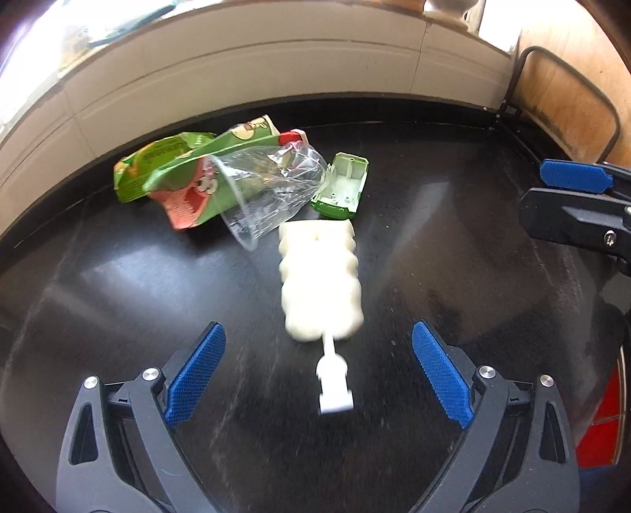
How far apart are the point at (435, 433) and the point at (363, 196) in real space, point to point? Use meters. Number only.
0.202
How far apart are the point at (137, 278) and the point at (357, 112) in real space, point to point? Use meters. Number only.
0.309
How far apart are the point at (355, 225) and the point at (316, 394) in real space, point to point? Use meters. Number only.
0.131
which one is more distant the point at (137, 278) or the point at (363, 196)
point at (363, 196)
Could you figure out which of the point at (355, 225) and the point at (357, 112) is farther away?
point at (357, 112)
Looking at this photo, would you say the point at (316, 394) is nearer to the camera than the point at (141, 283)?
yes
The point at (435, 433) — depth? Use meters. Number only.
0.115
